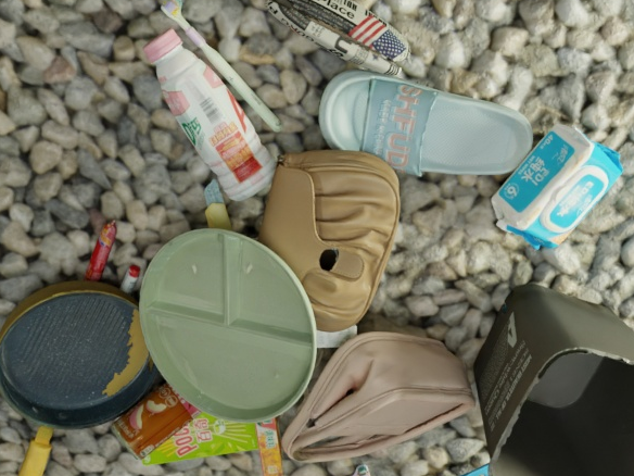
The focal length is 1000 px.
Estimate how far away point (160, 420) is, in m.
1.189
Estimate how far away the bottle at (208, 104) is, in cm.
109.2
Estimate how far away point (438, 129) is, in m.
1.058
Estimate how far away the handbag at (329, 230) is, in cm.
109.6
